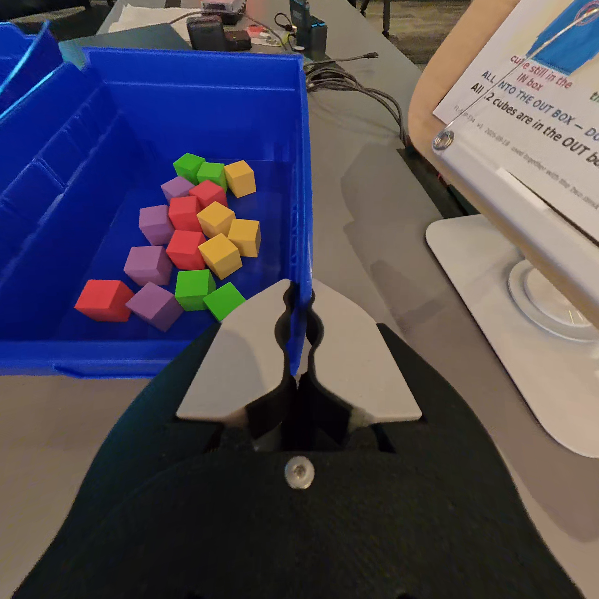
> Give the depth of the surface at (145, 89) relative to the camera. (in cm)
26.3 centimetres
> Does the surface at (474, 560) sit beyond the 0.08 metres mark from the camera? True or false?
false
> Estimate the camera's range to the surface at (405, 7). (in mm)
3431 millimetres
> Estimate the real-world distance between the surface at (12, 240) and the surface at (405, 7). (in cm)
537.4 centimetres
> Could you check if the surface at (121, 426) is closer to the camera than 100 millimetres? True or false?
true
